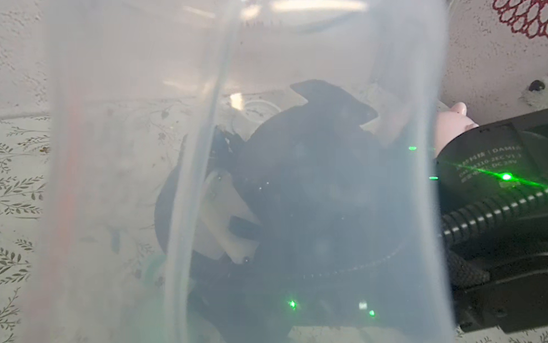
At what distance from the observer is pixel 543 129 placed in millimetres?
194

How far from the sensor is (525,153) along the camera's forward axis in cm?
18.7

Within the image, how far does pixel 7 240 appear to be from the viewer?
0.377m

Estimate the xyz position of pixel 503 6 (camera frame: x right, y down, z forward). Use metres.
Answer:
(0.455, -0.312, 0.786)

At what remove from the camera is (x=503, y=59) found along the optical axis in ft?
2.691

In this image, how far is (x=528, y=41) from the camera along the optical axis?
0.779 m

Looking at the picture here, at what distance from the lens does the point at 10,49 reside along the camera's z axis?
0.507 meters

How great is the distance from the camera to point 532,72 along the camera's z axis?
0.792 meters

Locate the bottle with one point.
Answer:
[250, 174]

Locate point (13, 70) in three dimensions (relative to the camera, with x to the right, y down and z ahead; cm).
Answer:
(-39.9, -14.4, 52.5)

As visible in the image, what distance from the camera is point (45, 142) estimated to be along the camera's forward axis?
19.47 inches
